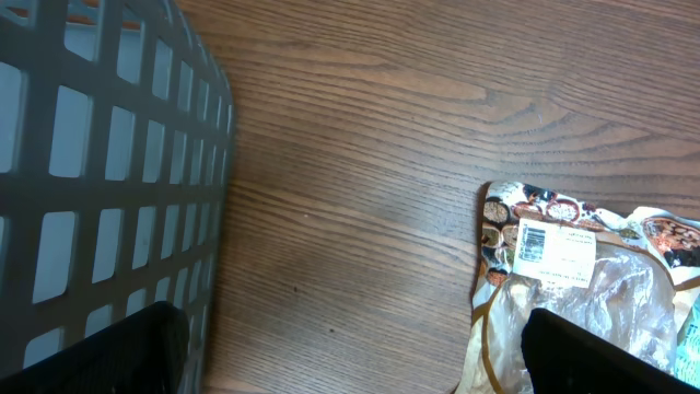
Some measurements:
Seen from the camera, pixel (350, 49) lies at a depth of 29.4 centimeters.
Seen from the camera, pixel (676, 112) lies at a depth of 27.9 centimeters.
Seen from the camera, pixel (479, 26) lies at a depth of 28.9 centimeters.
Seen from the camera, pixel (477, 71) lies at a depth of 28.8 centimeters.
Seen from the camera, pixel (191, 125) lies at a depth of 20.3 centimeters.
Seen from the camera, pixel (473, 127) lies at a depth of 28.8 centimeters.
